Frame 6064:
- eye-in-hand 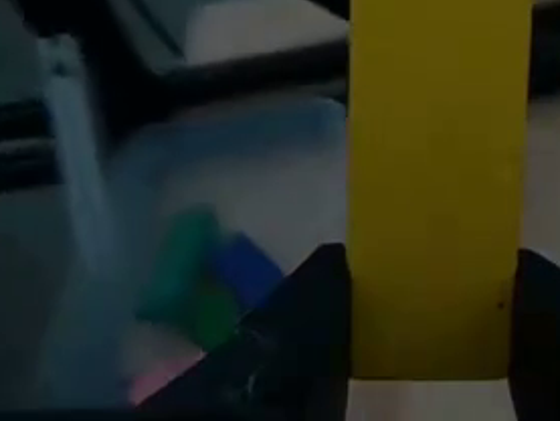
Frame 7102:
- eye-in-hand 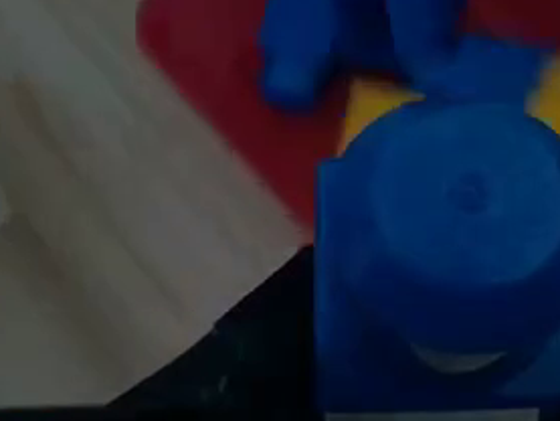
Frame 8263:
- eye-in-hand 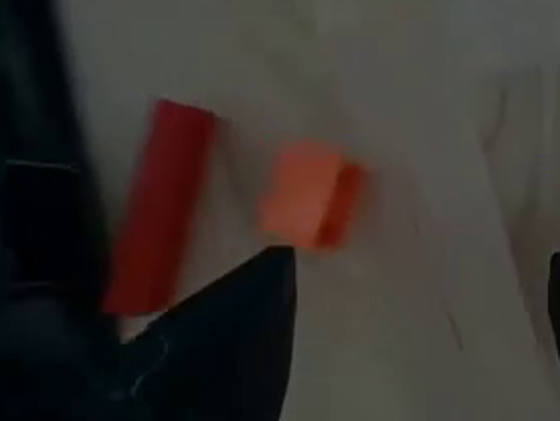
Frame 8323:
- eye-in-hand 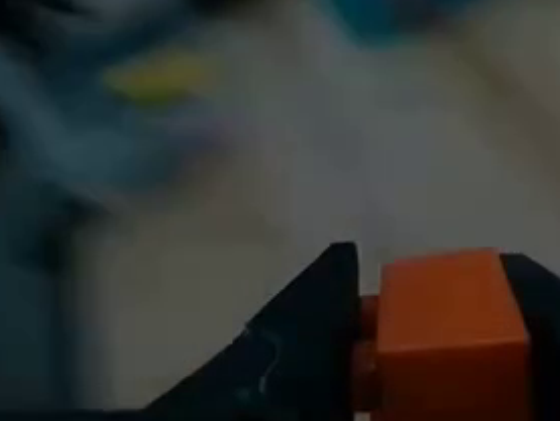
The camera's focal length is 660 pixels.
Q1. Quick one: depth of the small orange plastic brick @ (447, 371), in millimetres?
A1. 77 mm.

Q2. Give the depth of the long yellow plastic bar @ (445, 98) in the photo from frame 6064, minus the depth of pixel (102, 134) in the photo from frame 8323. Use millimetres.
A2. -455 mm.

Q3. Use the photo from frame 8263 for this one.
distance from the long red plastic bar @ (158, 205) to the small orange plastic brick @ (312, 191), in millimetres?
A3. 58 mm.

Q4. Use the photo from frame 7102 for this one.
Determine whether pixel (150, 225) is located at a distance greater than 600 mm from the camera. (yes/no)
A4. No.

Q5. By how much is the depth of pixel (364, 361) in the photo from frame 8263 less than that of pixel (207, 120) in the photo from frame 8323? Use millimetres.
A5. 300 mm.

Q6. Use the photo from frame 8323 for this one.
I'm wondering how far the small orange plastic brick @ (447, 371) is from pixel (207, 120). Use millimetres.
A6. 469 mm.

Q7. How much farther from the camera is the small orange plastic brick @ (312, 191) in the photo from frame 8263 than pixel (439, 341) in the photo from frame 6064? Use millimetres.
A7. 109 mm.

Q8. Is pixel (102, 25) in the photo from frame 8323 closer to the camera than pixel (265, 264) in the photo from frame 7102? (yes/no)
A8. No.

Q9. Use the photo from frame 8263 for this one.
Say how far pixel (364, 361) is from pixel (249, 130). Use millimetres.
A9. 93 mm.

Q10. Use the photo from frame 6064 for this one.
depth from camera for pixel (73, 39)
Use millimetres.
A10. 365 mm.

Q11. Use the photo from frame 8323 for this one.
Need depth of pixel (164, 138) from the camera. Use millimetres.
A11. 535 mm.

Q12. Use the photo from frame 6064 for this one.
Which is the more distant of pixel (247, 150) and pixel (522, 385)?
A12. Pixel (247, 150).

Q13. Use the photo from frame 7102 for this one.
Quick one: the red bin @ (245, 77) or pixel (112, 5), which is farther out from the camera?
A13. Pixel (112, 5).

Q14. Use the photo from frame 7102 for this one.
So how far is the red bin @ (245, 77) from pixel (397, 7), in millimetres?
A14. 68 mm.

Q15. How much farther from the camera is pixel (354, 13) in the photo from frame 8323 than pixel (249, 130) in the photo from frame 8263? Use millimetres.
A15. 226 mm.

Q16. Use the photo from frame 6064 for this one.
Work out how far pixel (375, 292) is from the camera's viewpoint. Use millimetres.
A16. 96 mm.

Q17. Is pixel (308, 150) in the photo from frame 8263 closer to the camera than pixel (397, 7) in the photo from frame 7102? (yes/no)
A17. Yes.

